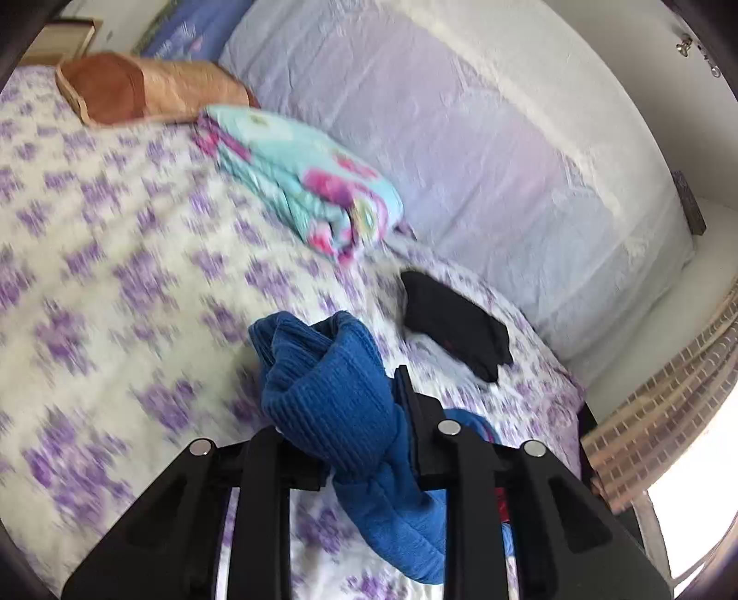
> Could you estimate how far the spot at pixel [178, 381] is from the camera? (Unit: cm) Return JSON.
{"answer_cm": 16.1}
> what is distance of the black folded garment at [455, 328] to the camera
(Unit: cm) Return JSON.
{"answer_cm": 51.3}
> need distance the black folded garment at [455, 328] to the turquoise flowered blanket at [300, 185]
(Unit: cm) Return JSON.
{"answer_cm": 37.6}
> Of the pale mattress at [485, 162] and the turquoise flowered blanket at [300, 185], which has the smaller depth? Return JSON.
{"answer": "turquoise flowered blanket"}
> If I drew a straight line from the spot at pixel [563, 433] to the pale mattress at [485, 162], how long would it be? (Unit: cm) Return JSON.
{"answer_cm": 89.7}
